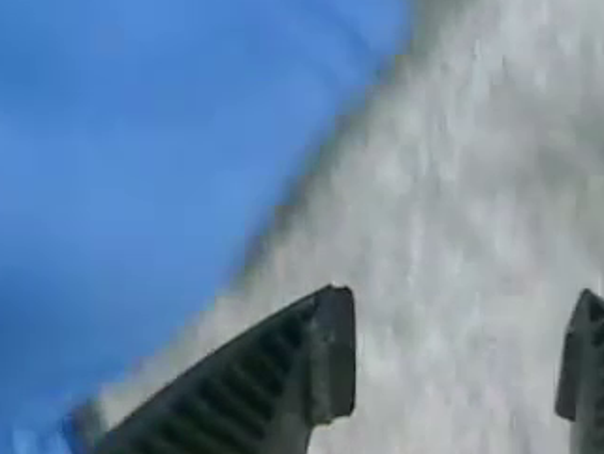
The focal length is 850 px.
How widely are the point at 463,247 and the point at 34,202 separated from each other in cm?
8.9

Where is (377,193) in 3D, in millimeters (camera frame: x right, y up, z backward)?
(16, 7, -183)

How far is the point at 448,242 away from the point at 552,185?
0.026 metres

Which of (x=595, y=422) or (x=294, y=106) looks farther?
(x=294, y=106)

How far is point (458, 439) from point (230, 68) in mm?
100

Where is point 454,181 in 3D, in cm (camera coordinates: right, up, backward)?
(3.3, 1.0, -18.1)

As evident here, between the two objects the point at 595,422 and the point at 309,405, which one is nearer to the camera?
the point at 595,422

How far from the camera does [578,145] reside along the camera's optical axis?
0.177m

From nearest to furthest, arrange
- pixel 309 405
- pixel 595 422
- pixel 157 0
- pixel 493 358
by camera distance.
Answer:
pixel 595 422, pixel 309 405, pixel 157 0, pixel 493 358

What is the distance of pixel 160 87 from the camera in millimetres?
170

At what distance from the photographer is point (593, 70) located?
0.564 ft

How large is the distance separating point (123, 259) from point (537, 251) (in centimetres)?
8.8

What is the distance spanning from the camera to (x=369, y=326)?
19.2cm

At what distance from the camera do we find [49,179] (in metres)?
0.176

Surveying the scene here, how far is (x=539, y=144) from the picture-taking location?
177 mm

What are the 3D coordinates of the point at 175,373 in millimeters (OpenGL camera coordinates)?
(-28, -33, -198)

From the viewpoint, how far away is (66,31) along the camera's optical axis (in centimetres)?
17.0

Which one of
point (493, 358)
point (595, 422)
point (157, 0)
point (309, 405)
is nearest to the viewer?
point (595, 422)

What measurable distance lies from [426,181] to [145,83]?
2.40 inches

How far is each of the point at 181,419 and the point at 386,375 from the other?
0.099 m

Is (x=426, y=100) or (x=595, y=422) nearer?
(x=595, y=422)

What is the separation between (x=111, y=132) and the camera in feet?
0.567

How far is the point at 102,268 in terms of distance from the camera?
0.593ft
